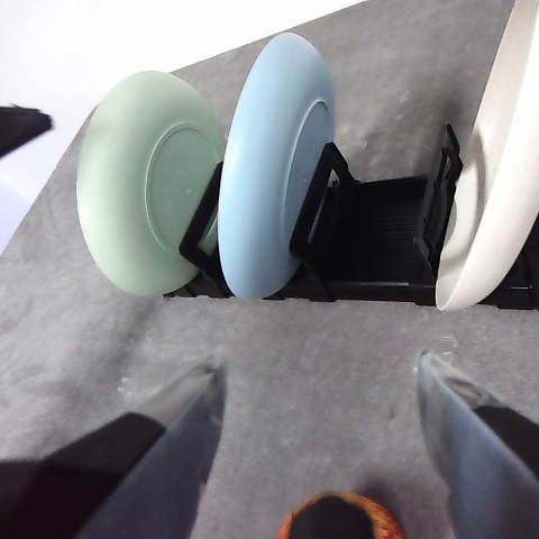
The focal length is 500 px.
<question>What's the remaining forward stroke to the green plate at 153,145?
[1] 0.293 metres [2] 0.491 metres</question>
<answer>1</answer>
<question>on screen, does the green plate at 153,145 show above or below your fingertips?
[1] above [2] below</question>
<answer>1</answer>
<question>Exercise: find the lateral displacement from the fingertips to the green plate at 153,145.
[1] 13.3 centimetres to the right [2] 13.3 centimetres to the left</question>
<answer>2</answer>
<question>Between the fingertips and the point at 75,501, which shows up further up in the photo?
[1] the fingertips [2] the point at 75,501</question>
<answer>1</answer>
